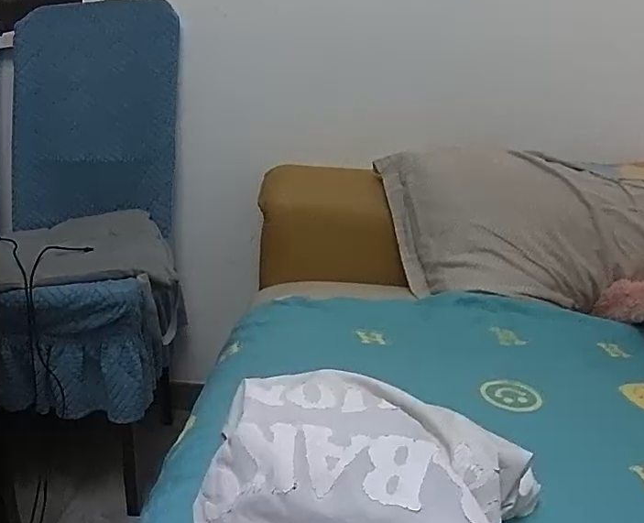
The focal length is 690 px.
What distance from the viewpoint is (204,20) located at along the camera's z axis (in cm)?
138.2

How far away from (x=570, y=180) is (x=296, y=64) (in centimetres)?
58.3

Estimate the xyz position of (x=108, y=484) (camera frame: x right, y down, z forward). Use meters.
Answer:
(-0.413, 0.418, 1.224)

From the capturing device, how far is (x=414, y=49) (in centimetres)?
132.1

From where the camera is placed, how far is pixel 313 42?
1.353 meters

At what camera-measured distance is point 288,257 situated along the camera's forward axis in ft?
4.231

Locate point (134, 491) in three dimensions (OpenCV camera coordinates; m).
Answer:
(-0.341, 0.405, 1.154)

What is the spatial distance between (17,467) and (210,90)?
862mm

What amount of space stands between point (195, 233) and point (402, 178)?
49.1 centimetres

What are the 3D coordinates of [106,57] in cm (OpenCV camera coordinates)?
(-45.4, -45.4, 138.9)

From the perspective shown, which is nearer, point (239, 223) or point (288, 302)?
point (288, 302)

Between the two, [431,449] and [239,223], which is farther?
[239,223]

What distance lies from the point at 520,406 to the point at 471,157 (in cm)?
59.7

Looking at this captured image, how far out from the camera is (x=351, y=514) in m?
0.449

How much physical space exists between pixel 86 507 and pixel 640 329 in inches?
40.45

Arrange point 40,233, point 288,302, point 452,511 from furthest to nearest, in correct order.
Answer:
1. point 40,233
2. point 288,302
3. point 452,511

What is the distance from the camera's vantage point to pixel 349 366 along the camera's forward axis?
0.831m

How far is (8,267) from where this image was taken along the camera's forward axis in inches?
43.35

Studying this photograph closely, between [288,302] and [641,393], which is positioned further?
[288,302]

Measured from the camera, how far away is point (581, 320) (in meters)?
1.055

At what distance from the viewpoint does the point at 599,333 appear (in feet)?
3.307

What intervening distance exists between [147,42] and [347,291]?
71.1 cm

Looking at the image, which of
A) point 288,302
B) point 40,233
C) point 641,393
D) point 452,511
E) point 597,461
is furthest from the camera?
point 40,233
